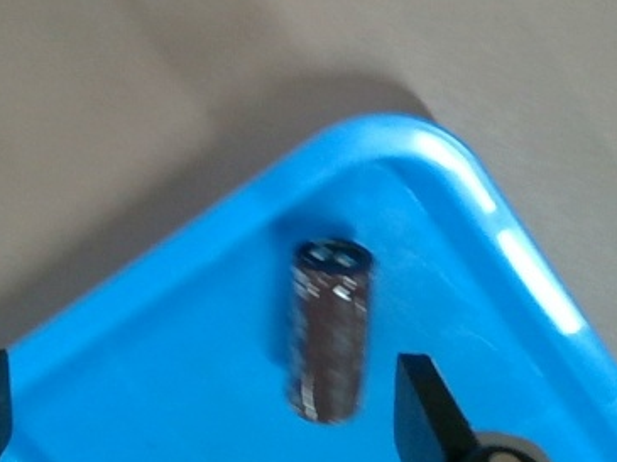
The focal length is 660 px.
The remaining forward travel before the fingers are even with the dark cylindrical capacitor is 5.9 centimeters.
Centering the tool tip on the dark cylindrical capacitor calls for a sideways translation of 4.0 centimeters to the right.
